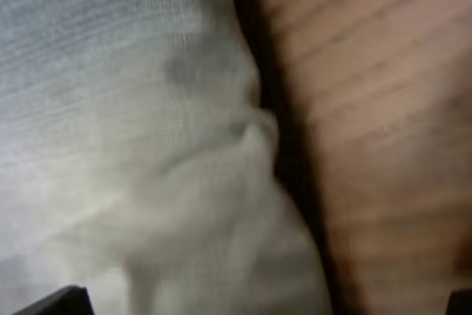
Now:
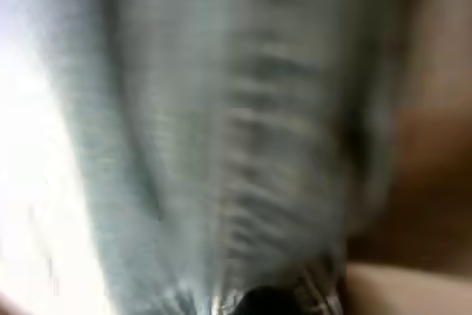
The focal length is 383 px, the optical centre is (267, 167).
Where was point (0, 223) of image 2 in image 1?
out of view
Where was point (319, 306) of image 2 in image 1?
out of view
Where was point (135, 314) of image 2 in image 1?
out of view
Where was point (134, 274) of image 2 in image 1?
out of view
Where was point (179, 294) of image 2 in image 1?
out of view
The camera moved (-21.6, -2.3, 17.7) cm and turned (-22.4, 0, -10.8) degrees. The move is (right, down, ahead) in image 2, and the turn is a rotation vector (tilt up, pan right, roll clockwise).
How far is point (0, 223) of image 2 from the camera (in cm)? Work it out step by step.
Match in image 1: out of view, so can't triangulate
Estimated depth ≈ 21.4 cm
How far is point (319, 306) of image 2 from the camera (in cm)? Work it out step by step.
Match in image 1: out of view, so can't triangulate
Estimated depth ≈ 10.7 cm
